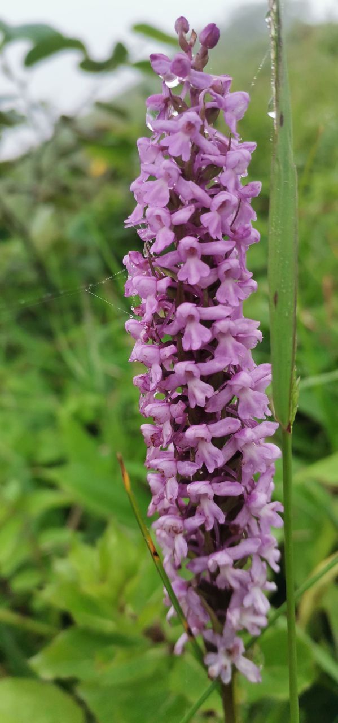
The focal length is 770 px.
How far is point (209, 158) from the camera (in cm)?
14.1
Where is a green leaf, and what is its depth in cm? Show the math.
Location: (71, 655)
Opposite edges: (33, 669), (120, 640)
Apparent span = √((120 - 33)² + (669 - 640)²) = 92 px
Actual span ≈ 2.4 cm
Distance = focal length · actual span / apparent span = 770 · 2.4 / 92 = 20.1 cm
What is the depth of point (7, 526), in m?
0.25
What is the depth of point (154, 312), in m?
0.15
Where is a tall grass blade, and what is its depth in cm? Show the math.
Location: (159, 562)
Opposite edges: (117, 456), (203, 668)
Apparent span = √((203 - 117)² + (668 - 456)²) = 229 px
Actual span ≈ 4.4 cm
Distance = focal length · actual span / apparent span = 770 · 4.4 / 229 = 14.8 cm
